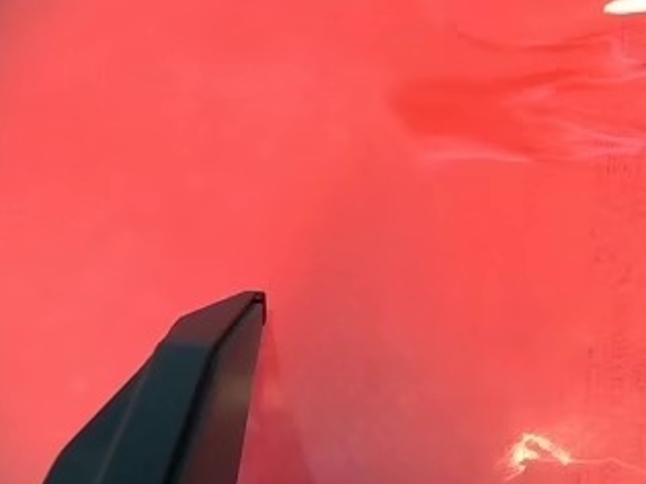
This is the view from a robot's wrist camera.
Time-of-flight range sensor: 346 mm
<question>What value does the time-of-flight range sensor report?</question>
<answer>346 mm</answer>
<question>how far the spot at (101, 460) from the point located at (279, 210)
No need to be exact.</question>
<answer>71 mm.</answer>
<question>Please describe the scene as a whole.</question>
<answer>A smooth, shiny red surface fills nearly the entire view, with creases or streaks towards the upper right and bright reflections near the right side. A dark, tapered finger of the gripper reaches in from the lower left. The surface is seen too closely to identify the object to which it belongs.</answer>
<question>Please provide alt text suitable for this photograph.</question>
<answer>A dark, angular gripper finger in front of a glossy red surface.</answer>
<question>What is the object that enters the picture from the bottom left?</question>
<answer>A dark gripper finger</answer>
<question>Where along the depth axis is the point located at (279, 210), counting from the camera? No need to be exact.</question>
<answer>149 mm.</answer>
